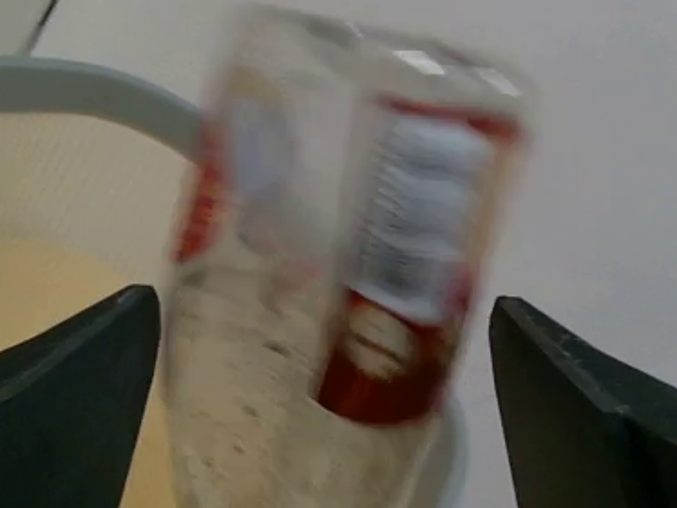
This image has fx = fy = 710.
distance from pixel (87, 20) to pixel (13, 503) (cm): 57.1
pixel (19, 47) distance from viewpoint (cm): 60.7
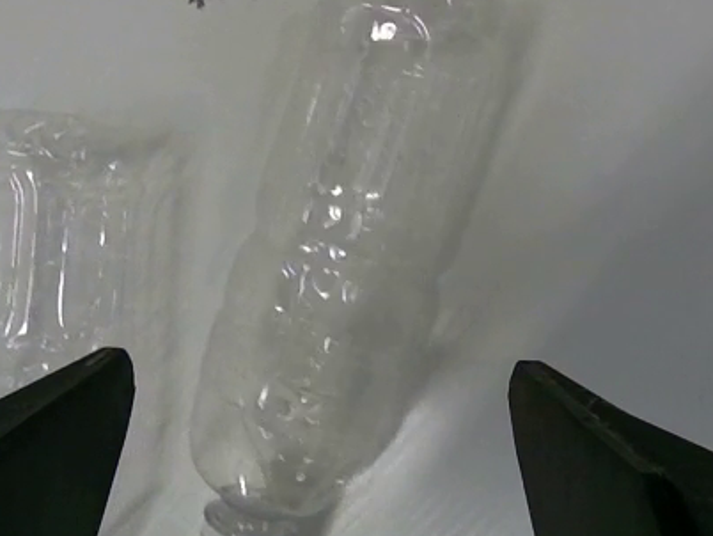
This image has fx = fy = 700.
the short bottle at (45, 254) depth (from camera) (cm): 28.8
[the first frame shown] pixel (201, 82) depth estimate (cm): 56.5
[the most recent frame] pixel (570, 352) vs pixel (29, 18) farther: pixel (29, 18)
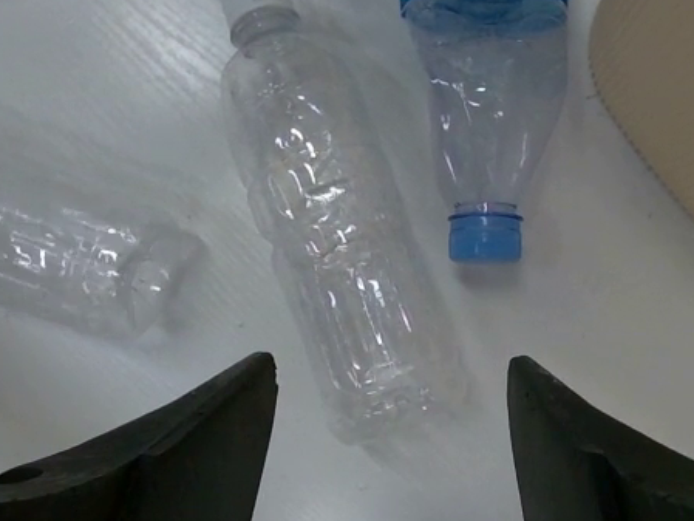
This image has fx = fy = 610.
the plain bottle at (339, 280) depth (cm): 28.9
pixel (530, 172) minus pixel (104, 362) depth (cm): -4.2
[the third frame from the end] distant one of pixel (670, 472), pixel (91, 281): pixel (91, 281)
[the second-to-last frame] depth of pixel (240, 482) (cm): 26.3
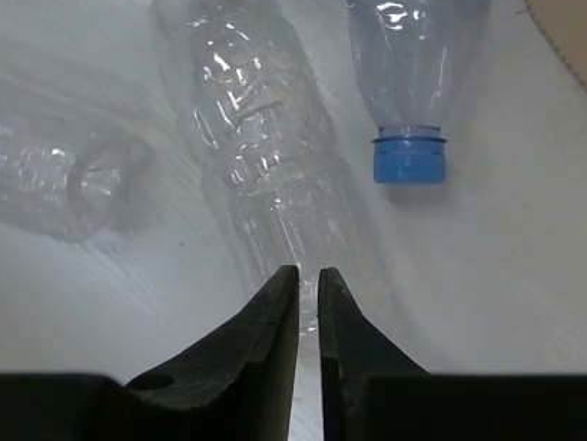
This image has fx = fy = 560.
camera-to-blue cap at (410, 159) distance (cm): 24.1
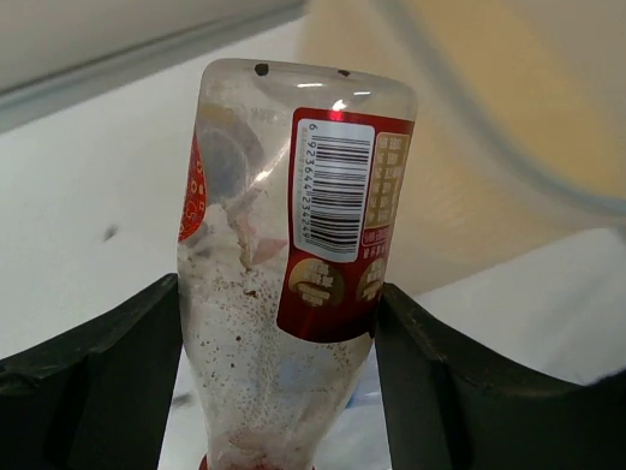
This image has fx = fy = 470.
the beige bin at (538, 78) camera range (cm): 40.3
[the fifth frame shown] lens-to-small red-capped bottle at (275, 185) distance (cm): 10.6
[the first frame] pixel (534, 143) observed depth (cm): 48.7
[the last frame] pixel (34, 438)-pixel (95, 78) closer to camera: pixel (34, 438)
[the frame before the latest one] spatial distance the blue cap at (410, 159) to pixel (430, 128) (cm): 1.7
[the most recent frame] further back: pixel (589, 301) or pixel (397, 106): pixel (589, 301)
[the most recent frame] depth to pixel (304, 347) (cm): 12.0
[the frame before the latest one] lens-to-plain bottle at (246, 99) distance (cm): 25.5
